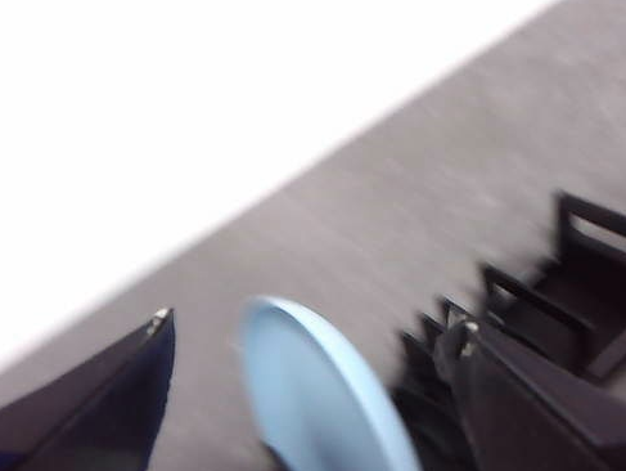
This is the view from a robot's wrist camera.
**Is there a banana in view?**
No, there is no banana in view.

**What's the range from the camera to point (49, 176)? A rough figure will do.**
Approx. 667mm

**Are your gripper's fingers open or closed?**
Your gripper's fingers are open, with a gap between them.

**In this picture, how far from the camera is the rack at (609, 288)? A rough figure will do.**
Approx. 519mm

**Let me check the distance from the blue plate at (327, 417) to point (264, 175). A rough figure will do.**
Approx. 455mm

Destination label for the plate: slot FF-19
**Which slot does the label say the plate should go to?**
The label says the plate should go to slot FF-19.

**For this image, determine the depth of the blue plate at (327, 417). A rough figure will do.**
Approx. 421mm

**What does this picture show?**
A light blue plate stands tilted on edge between two dark gripper fingers, next to a black slotted rack on a grey surface with a bright white area behind.

